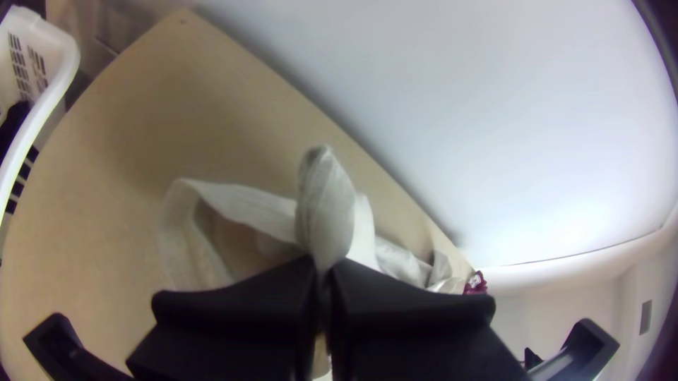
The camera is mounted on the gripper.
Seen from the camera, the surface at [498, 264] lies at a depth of 0.989 meters.
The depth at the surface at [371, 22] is 0.299 meters.
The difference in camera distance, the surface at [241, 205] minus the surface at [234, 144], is -0.035 meters.
